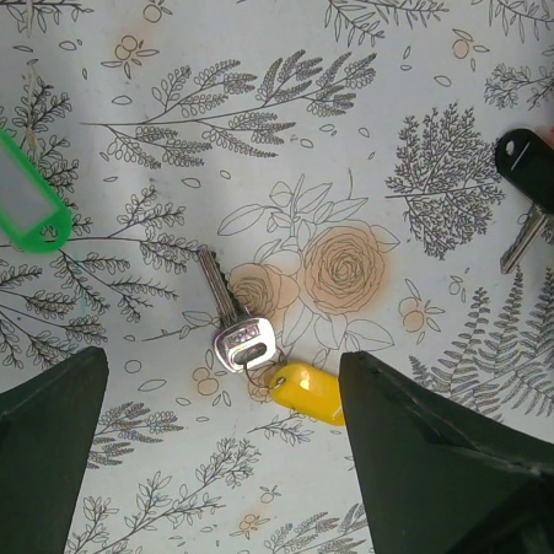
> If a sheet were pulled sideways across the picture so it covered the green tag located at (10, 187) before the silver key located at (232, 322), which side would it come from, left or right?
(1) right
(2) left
(2) left
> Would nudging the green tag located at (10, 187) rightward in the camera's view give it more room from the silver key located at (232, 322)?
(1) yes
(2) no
(2) no
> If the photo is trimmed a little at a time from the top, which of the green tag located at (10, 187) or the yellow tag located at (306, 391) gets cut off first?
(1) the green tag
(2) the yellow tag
(1) the green tag
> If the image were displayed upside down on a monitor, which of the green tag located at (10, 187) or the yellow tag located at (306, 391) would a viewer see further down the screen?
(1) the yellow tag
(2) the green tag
(2) the green tag
